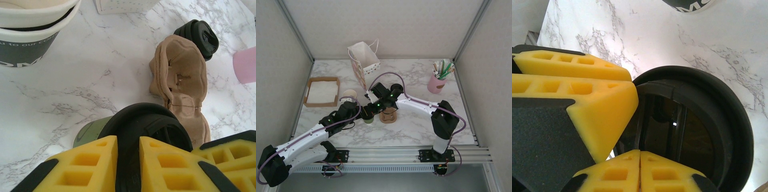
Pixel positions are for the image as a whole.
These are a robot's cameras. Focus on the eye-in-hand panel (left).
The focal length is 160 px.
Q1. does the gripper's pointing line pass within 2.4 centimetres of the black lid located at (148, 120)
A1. Yep

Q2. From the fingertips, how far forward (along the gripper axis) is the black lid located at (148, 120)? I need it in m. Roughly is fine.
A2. Approximately 0.02 metres

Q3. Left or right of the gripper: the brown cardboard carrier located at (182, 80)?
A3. Right

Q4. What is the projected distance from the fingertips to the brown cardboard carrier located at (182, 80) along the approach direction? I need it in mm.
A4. Approximately 195 millimetres

